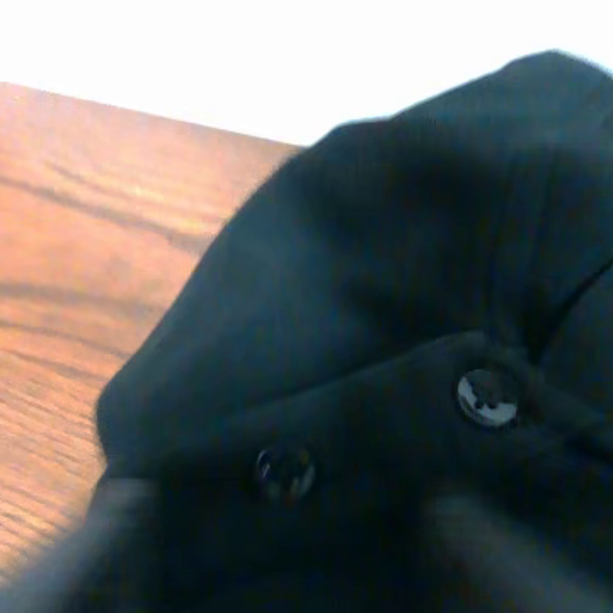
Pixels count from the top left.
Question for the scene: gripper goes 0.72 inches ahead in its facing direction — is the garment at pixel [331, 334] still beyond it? Yes
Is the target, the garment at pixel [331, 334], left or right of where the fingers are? right
